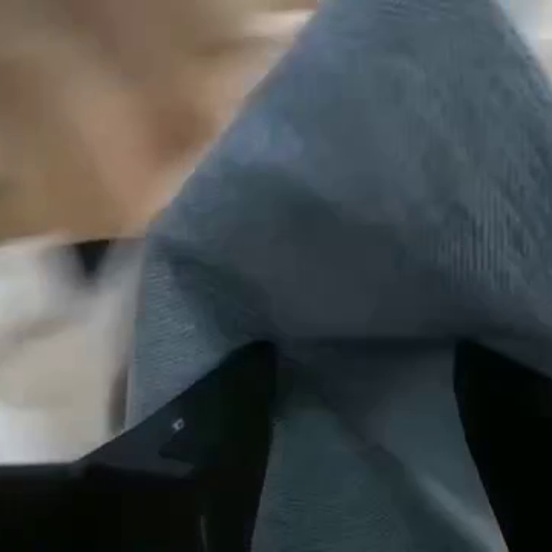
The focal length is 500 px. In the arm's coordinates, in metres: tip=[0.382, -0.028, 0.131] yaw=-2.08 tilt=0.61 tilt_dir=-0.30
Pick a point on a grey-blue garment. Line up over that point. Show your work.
Grey-blue garment: pixel (394, 230)
Going straight down, the gripper lands at: (375, 360)
Offset right in the image ≈ 0.006 m
Offset up in the image ≈ 0.023 m
Image right, in the arm's axes = (cos(yaw), sin(yaw)) = (cos(-2.08), sin(-2.08)) = (-0.487, -0.873)
Image up, in the arm's axes = (-sin(yaw), cos(yaw)) = (0.873, -0.487)
Move = offset right · image right + offset up · image up = 0.006 · (-0.487, -0.873) + 0.023 · (0.873, -0.487) = (0.017, -0.016) m
Target = tip + move = (0.382, -0.028) + (0.017, -0.016) = (0.399, -0.044) m
Distance to move = √(0.017² + (-0.016)²) = 0.023 m
Lined up before moving (within 0.02 m)? 0.023 ≥ 0.02, so no
